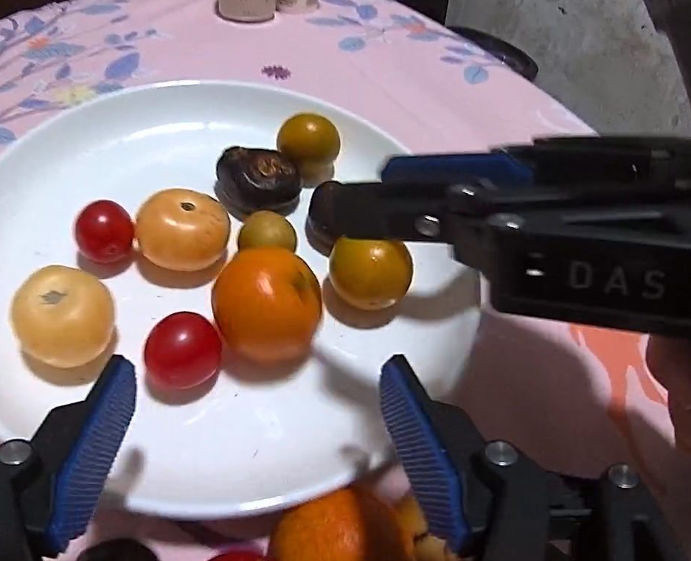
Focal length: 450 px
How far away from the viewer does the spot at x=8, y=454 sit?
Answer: 0.063 m
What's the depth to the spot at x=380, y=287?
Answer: 0.194 m
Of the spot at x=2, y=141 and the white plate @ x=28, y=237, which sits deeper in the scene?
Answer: the spot at x=2, y=141
